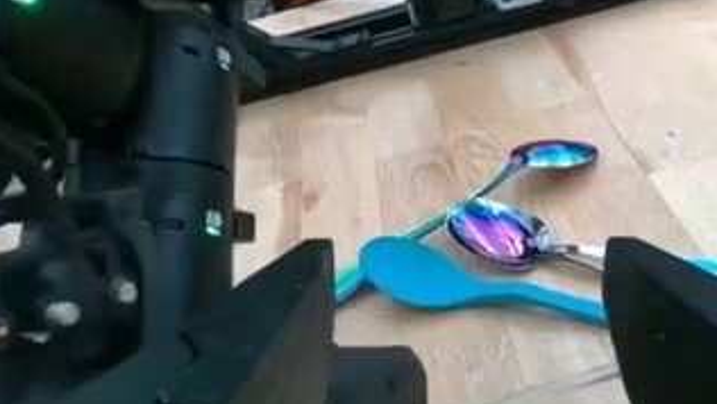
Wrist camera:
how far away is the light blue spoon at pixel (448, 275) from the surface at (359, 314)

4.6 cm

For this image, determine the depth of the light blue spoon at pixel (448, 275).

34.9 cm

Is the surface at (359, 314) nearer the camera than the surface at (159, 121), or is it the reverse?

The surface at (159, 121)

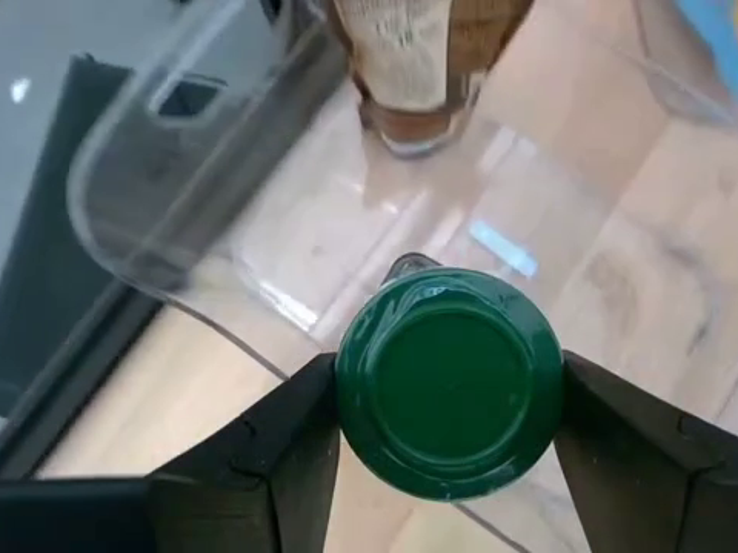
how far away is the surface at (328, 203) from the brown labelled jar at pixel (420, 62)

9.3 cm

For this image, determine the depth of the surface at (328, 203).

24.9 cm

Is the brown labelled jar at pixel (420, 62) nearer the camera than the round green lid at pixel (446, 381), or is it the reverse?

The round green lid

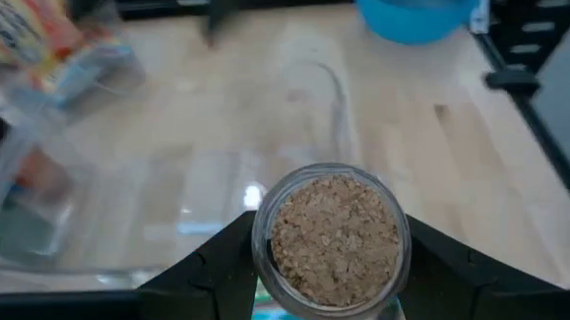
how far away is the surface at (360, 91) from the jar at pixel (330, 242)

35.2 cm

For this image, determine the depth of the surface at (445, 274).

6.7 cm

Is the jar at pixel (330, 242) nearer the camera than the surface at (360, 91), or is it the reverse?

The jar at pixel (330, 242)

